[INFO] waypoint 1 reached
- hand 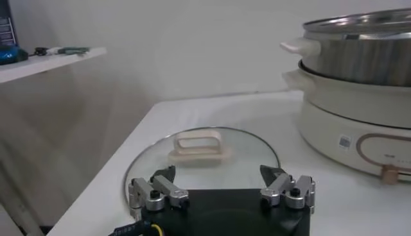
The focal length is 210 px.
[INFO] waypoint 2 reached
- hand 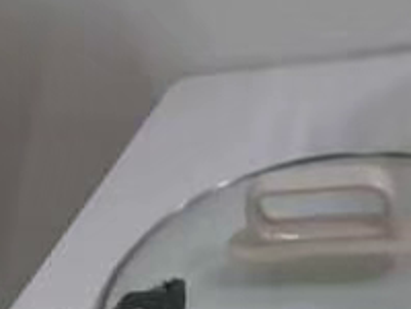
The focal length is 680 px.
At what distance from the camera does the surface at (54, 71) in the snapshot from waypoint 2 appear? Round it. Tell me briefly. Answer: I'd say 84 centimetres.
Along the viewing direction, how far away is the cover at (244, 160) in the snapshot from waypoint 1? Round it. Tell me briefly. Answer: The cover at (244, 160) in the snapshot from waypoint 1 sits about 40 centimetres away.
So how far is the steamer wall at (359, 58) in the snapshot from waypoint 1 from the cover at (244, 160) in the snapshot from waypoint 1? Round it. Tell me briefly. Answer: roughly 24 centimetres
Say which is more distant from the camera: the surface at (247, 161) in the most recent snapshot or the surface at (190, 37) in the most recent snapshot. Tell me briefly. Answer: The surface at (190, 37) in the most recent snapshot, it's more distant.
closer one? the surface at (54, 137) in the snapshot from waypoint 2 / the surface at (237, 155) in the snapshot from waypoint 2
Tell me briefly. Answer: It looks like the surface at (237, 155) in the snapshot from waypoint 2 is nearer.
